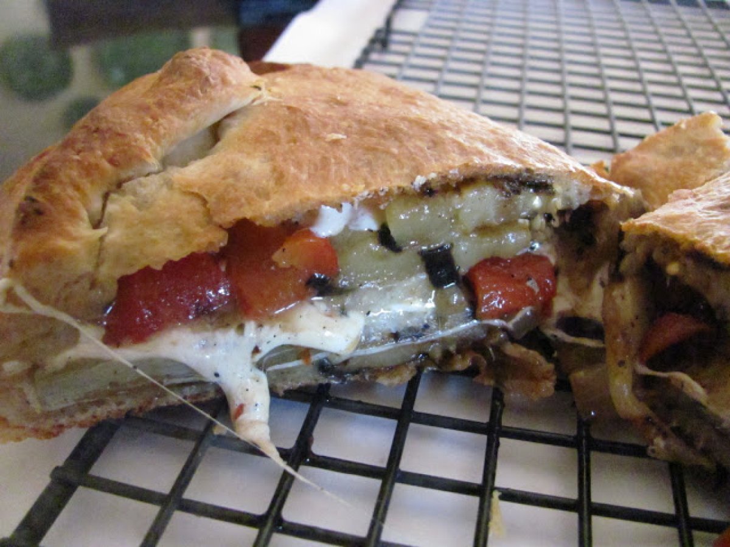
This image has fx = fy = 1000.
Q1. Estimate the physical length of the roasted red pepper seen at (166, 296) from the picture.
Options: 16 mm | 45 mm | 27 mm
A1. 27 mm

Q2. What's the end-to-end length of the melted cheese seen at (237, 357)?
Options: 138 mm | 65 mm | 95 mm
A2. 65 mm

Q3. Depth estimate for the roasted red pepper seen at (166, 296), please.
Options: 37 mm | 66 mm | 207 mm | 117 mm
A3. 207 mm

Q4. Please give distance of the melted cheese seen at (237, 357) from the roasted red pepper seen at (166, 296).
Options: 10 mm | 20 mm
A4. 20 mm

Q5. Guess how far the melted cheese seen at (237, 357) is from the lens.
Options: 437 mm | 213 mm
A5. 213 mm

